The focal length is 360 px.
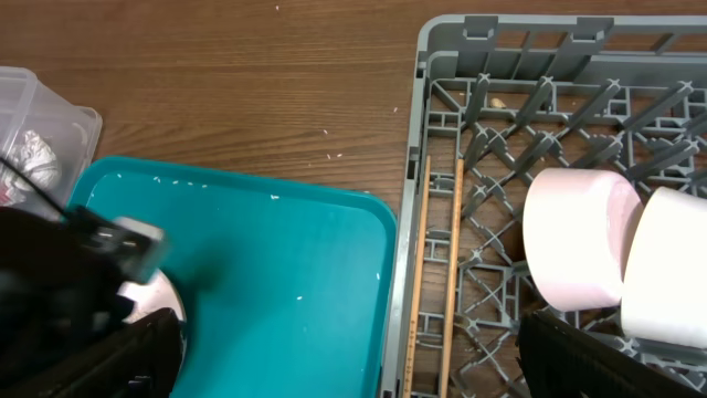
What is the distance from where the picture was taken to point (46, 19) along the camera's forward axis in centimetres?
56.8

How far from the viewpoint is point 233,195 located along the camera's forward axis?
425mm

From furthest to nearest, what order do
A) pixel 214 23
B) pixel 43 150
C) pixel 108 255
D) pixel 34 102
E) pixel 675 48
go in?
pixel 214 23 → pixel 43 150 → pixel 34 102 → pixel 675 48 → pixel 108 255

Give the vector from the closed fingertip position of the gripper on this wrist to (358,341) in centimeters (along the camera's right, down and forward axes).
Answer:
(0.8, 10.9, 26.3)

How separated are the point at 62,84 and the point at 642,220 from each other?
708 millimetres

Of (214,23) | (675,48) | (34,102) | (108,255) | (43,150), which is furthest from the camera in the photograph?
(214,23)

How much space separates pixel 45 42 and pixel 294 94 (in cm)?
43.0

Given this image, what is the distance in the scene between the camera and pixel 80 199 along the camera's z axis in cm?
44.8

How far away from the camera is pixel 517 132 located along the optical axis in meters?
0.388

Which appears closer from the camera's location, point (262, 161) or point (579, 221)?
point (579, 221)

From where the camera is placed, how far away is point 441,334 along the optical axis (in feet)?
1.104

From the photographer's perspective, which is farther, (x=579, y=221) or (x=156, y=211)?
(x=156, y=211)

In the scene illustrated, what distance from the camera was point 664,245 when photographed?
23.1 cm

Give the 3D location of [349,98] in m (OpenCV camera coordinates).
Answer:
(-0.001, -0.121, 0.441)

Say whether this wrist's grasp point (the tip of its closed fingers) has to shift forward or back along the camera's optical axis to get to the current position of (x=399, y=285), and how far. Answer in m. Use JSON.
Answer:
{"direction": "forward", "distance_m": 0.177}

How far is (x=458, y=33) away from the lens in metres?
0.342

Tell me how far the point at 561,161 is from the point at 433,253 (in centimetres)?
16.3

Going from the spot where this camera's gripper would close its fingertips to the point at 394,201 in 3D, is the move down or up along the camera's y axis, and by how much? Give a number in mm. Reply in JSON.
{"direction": "up", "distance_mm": 30}

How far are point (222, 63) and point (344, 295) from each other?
350 millimetres

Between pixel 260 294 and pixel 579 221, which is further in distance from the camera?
pixel 260 294

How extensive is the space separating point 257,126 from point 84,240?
249 mm

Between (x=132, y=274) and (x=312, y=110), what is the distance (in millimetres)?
274

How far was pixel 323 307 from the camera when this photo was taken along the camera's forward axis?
0.373 metres

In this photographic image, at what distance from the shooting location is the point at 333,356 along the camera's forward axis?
35.8 cm

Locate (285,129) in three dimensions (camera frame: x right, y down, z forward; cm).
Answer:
(-8.0, -8.3, 44.3)

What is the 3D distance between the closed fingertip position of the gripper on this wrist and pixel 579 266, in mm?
220

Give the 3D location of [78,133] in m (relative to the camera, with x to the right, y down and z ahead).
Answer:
(-0.355, -0.084, 0.464)
